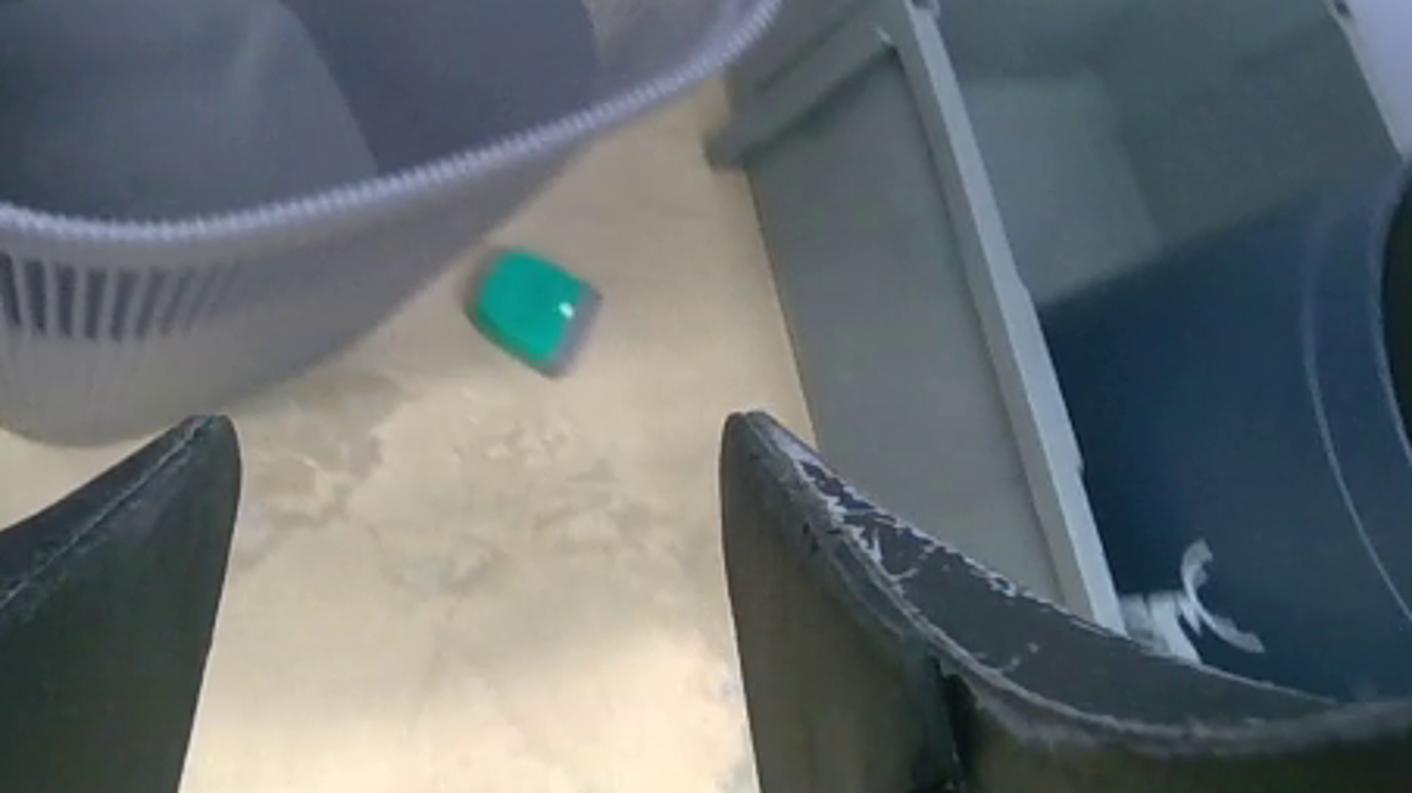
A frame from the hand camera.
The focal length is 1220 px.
The segment joining the green block at (532, 304) and the grey tray at (976, 198) has a length of 7.7 inches.
The green block is roughly 2.2 inches across.
Looking through the camera, the green block is about 21.6 inches away.
From the viewpoint of this photo, the grey tray at (976, 198) is 18.6 inches away.
